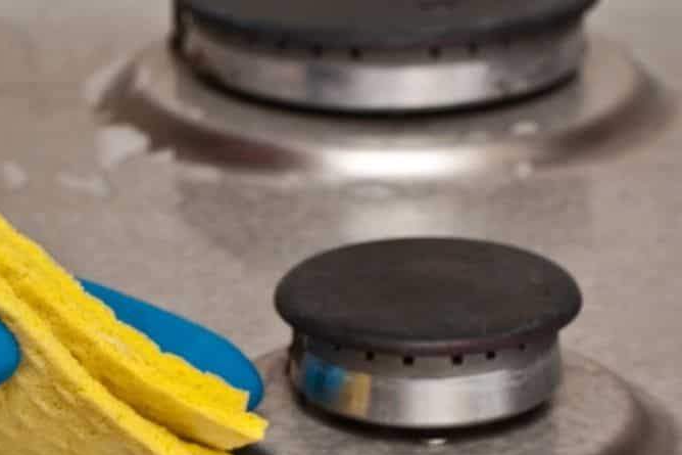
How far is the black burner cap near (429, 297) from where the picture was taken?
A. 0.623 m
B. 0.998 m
A.
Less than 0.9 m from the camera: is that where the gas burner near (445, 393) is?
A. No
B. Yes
B.
